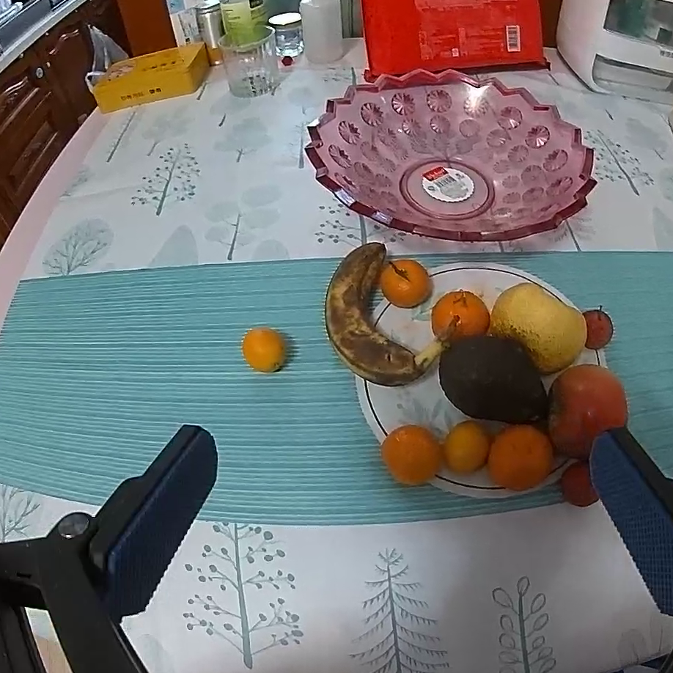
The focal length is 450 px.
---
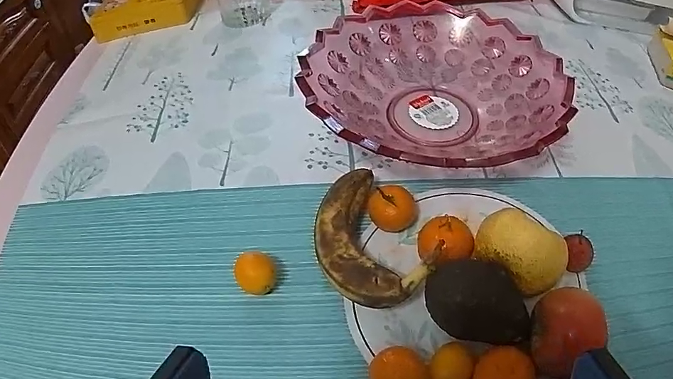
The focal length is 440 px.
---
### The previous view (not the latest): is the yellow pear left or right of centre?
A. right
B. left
A.

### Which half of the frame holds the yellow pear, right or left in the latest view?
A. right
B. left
A.

